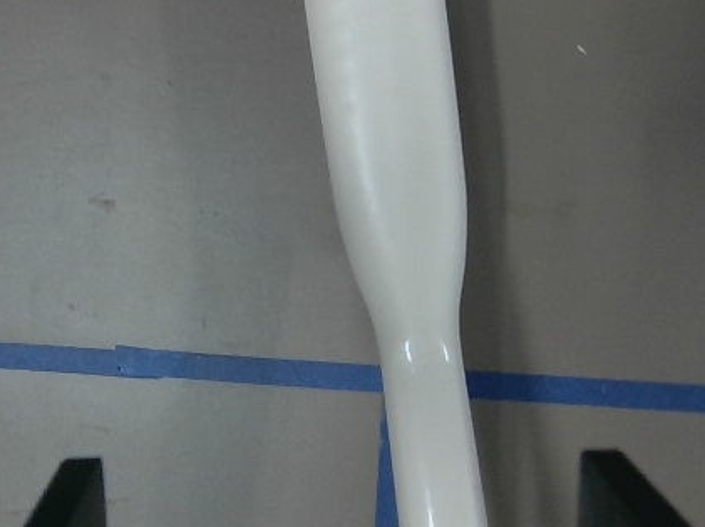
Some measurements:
> what correction lines the end effector up with the handle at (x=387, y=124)? horizontal and vertical
(Unit: centimeters) Answer in a sentence.
You point straight at the handle after moving 1.6cm to the right and 7.1cm up.
> what's the forward distance to the handle from the fingertips along the tool axis
(Unit: centimeters) Answer in a sentence.
For the fingertips to be even with the handle, the arm must advance 5.8cm.
